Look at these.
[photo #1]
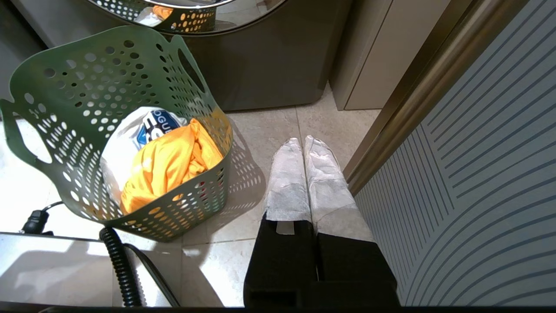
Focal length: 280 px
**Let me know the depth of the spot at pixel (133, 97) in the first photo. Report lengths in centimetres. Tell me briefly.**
70 centimeters.

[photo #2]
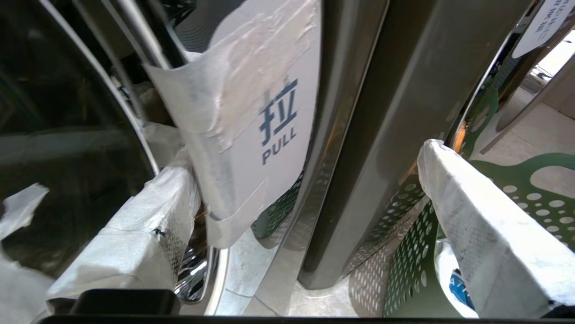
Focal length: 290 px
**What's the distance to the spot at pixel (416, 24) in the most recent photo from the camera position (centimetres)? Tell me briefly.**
Depth: 16 centimeters.

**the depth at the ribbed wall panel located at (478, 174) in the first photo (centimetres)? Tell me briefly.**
Approximately 30 centimeters.

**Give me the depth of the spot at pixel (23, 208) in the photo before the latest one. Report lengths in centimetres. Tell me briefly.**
Maybe 68 centimeters.

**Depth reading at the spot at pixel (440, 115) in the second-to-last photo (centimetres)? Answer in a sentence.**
I'd say 34 centimeters.

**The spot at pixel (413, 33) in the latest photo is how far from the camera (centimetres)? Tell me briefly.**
16 centimeters, roughly.

